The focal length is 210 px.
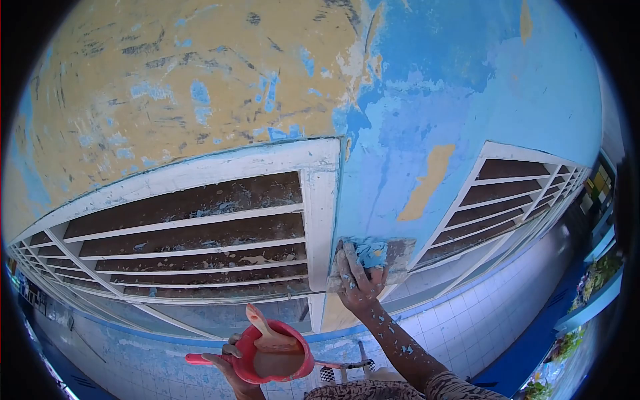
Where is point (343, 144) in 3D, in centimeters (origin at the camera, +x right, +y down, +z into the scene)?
(2.8, -6.7, 20.9)

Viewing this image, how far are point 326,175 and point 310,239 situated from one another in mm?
138

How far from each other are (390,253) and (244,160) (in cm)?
32.5

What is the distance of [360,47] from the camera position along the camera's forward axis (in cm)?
13.0

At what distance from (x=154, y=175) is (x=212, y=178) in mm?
76

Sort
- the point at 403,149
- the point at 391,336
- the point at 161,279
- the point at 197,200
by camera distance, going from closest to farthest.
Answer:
1. the point at 403,149
2. the point at 197,200
3. the point at 391,336
4. the point at 161,279

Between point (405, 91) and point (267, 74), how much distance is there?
0.431 feet

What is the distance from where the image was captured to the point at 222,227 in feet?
1.21

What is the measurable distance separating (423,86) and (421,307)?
300.3 cm

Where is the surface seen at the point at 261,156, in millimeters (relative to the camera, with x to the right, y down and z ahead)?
(-57, -53, 201)

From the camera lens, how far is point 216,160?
0.19 meters

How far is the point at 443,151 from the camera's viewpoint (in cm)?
23.5

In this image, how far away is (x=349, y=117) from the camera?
182 millimetres

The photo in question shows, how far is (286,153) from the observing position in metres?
0.20

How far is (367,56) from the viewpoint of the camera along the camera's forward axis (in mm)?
137

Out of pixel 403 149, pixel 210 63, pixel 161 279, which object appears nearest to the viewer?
pixel 210 63

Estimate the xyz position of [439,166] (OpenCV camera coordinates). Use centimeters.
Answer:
(17.8, -6.1, 25.6)

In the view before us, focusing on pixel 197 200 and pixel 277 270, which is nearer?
pixel 197 200

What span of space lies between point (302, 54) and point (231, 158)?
122 mm

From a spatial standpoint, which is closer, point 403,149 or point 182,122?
point 182,122

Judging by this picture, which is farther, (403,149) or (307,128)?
(403,149)

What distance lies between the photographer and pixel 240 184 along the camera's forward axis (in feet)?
1.05

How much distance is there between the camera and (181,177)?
0.640 ft
